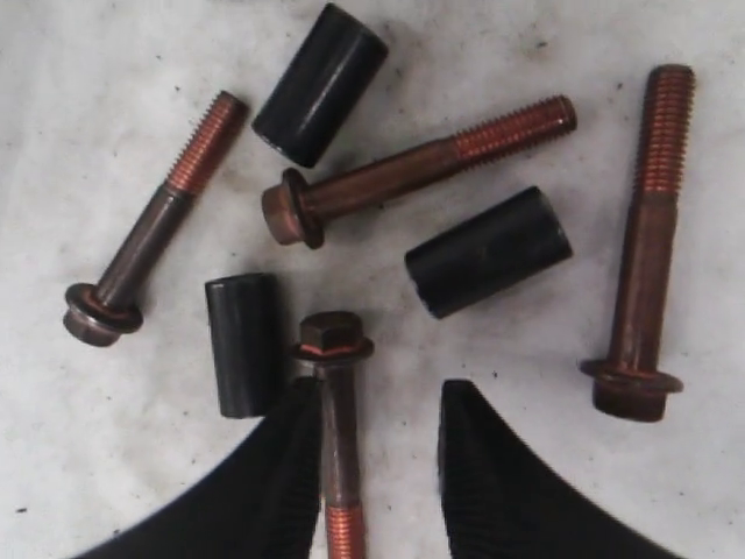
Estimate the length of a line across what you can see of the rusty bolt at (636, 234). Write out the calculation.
Physical size ≈ 6.3 cm
Edge pixels: (630, 418), (641, 123)
Apparent size = sqrt((641 - 630)^2 + (418 - 123)^2) = 295 px
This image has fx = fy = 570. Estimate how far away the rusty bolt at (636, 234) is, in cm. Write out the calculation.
Depth = focal length * physical size / apparent size = 570 * 6.3 / 295 = 12.2 cm
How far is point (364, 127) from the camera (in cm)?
14.4
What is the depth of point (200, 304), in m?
0.16
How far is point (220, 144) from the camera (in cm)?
14.6
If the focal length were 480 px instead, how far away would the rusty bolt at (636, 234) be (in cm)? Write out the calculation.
Depth = focal length * physical size / apparent size = 480 * 6.3 / 295 = 10.3 cm
